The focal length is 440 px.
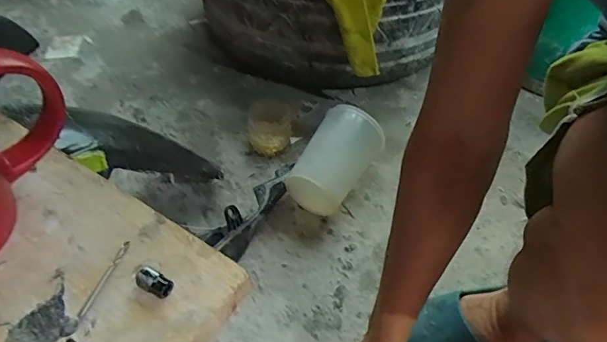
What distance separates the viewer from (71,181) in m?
0.28

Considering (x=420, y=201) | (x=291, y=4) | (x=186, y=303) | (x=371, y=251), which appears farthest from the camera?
(x=291, y=4)

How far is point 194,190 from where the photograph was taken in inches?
29.77

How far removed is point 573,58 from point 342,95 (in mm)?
541

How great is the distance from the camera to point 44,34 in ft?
3.44

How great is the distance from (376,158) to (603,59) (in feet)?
1.38

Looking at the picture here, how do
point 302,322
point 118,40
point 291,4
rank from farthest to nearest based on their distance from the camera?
1. point 118,40
2. point 291,4
3. point 302,322

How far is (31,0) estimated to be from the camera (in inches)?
45.77

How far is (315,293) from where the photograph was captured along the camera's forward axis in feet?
2.10

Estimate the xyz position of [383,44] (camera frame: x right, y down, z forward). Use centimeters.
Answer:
(15.3, -24.1, 82.8)

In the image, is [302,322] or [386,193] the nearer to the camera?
[302,322]

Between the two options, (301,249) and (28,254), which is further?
(301,249)

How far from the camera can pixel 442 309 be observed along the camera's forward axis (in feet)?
1.79

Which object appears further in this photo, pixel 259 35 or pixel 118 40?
pixel 118 40

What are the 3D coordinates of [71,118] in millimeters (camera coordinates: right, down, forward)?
(-274, -63, 543)

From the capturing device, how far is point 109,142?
0.56 meters

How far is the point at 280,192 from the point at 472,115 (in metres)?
0.42

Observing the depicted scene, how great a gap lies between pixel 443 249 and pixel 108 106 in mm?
722

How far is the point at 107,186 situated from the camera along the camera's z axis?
281 mm

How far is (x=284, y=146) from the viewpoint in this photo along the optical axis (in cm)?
81.1

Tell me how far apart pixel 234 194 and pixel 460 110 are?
0.49 m

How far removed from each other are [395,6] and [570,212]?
0.63 metres

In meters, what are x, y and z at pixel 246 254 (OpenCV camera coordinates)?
(-0.085, 0.126, 0.682)
